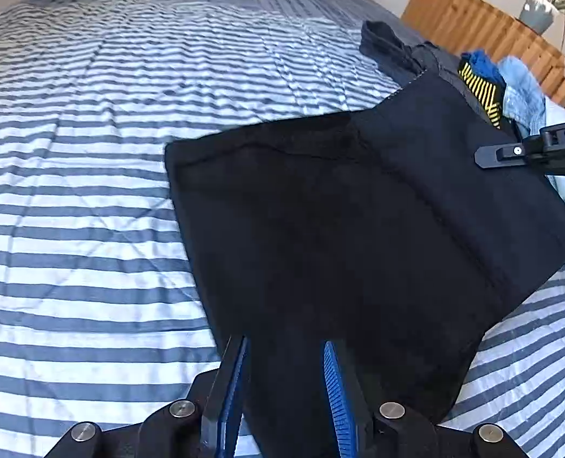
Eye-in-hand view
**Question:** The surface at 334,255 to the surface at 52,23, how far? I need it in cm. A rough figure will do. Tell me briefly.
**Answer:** The distance separating the surface at 334,255 and the surface at 52,23 is roughly 65 cm.

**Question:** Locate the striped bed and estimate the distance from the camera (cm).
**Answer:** 15,214, 20 cm

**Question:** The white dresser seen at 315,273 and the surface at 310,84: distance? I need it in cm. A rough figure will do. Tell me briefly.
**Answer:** The camera can't see the white dresser from here.

